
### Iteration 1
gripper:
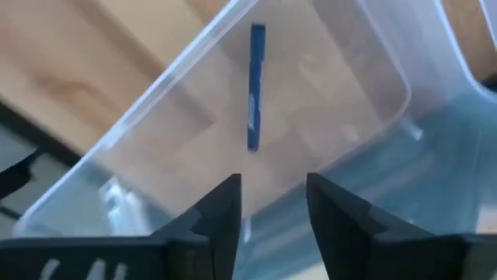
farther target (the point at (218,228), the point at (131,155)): The point at (131,155).
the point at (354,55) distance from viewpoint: 15 cm.
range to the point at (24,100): 16 cm.
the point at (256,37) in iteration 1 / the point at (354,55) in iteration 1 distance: 6 cm.

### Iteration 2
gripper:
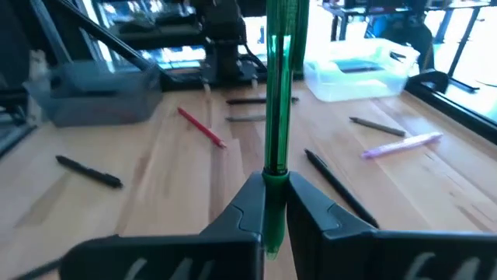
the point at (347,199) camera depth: 29 cm.
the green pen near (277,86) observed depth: 9 cm.
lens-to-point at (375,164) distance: 34 cm.
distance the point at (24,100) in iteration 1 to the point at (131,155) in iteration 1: 7 cm.
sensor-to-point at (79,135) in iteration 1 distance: 17 cm.
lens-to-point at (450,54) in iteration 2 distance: 321 cm.
